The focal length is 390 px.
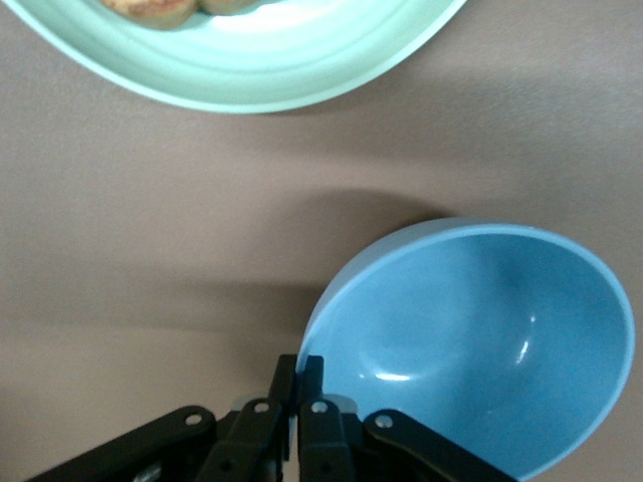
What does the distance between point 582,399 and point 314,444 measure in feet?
0.436

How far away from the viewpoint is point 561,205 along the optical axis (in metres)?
0.185

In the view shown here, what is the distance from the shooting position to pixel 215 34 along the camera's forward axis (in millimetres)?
149

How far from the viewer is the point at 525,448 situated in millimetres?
174

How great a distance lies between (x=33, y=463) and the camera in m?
0.243

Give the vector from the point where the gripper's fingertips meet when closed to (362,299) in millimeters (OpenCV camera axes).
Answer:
(28, -36, 21)

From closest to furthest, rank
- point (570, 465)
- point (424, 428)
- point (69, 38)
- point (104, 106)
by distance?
point (424, 428), point (69, 38), point (104, 106), point (570, 465)

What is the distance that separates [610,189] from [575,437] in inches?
4.45

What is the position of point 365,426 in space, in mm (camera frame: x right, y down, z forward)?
(11, 51, 110)

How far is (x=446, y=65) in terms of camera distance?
0.531 ft

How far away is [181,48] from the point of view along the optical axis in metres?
0.149

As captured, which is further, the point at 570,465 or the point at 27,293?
the point at 570,465

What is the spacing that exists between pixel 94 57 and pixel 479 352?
0.208 metres

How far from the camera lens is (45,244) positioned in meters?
0.189

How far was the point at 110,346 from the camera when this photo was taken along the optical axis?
8.32 inches

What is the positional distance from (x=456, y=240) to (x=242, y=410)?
114 mm

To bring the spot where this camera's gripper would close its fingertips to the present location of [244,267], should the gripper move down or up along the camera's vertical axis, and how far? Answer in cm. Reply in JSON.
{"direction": "up", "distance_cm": 5.1}

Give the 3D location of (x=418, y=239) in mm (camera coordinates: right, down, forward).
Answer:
(31, -2, 129)

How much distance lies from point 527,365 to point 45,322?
247 millimetres

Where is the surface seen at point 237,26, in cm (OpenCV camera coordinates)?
(-3.4, -8.4, 14.9)

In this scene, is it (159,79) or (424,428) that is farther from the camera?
(159,79)

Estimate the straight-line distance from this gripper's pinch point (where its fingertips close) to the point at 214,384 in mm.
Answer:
80

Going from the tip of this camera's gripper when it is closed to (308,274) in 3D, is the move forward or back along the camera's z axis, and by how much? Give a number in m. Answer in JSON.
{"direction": "forward", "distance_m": 0.032}

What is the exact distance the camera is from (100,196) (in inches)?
7.09

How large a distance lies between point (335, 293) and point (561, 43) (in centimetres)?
13.9

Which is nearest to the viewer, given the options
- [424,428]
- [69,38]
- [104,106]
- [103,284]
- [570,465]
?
[424,428]
